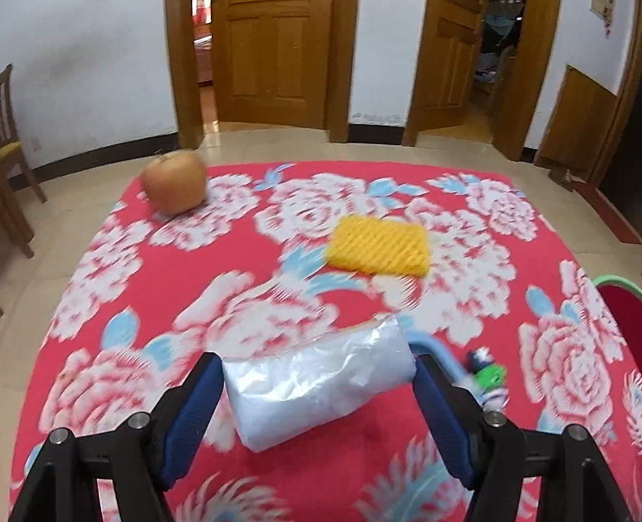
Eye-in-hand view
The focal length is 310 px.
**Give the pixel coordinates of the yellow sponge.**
379,244

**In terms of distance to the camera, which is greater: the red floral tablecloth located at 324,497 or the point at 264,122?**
point at 264,122

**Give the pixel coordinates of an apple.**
175,182

